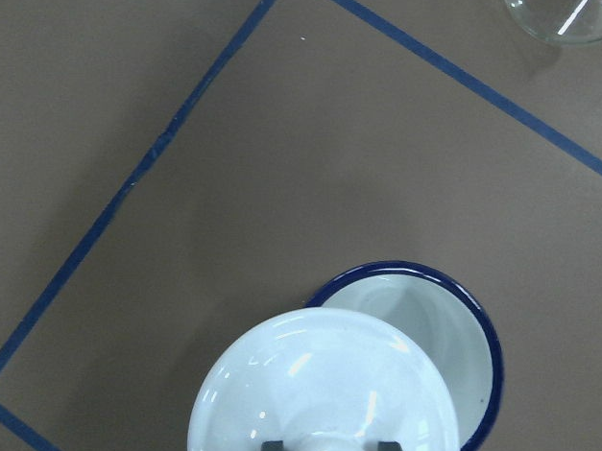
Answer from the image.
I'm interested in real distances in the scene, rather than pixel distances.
Between pixel [16, 130] and pixel [471, 35], the distance is 352 mm.
The estimated distance from pixel [77, 207] to pixel [204, 322] is 126 mm.
The 3D distance between pixel [391, 114] and pixel [566, 32] comes to 151 mm.
